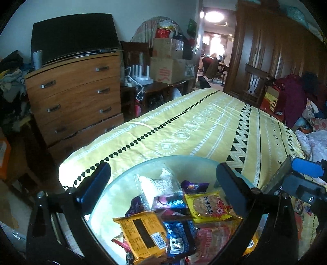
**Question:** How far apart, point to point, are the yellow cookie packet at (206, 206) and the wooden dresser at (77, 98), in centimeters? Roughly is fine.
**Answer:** My estimate is 95 cm.

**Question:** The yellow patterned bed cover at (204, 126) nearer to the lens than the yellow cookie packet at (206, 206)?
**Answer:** no

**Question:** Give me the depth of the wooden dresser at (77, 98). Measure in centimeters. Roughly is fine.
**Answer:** Roughly 73 cm from the viewpoint.

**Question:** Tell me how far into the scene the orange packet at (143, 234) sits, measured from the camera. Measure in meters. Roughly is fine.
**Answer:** The orange packet at (143, 234) sits about 0.14 m away.

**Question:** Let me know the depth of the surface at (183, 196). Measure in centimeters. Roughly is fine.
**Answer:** About 23 cm.

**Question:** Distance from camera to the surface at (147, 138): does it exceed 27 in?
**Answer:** no

